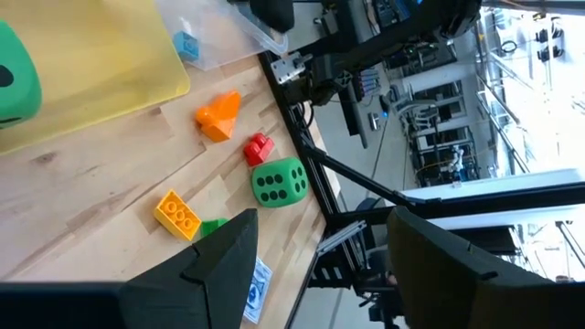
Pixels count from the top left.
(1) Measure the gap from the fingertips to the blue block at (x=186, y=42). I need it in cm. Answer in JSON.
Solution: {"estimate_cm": 40.7}
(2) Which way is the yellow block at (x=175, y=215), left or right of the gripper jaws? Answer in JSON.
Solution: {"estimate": "left"}
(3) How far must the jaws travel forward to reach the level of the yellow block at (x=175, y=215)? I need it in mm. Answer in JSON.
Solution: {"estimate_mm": 227}
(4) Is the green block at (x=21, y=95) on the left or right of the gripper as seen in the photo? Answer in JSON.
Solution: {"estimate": "left"}
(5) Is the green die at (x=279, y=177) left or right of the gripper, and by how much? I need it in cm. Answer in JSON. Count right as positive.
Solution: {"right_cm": -3.9}
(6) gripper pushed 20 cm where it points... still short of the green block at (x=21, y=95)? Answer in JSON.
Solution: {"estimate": false}
